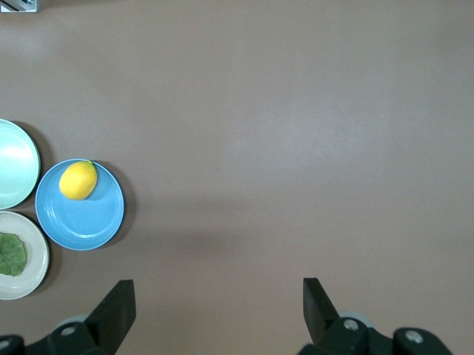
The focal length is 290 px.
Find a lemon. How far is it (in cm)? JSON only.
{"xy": [78, 181], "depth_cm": 56.6}
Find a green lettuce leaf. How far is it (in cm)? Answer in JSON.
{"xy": [12, 247], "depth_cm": 63.6}
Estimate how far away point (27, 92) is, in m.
0.626
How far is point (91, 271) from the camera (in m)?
0.636
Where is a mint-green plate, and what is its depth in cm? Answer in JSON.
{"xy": [18, 151], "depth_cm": 63.1}
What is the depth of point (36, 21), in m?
0.617
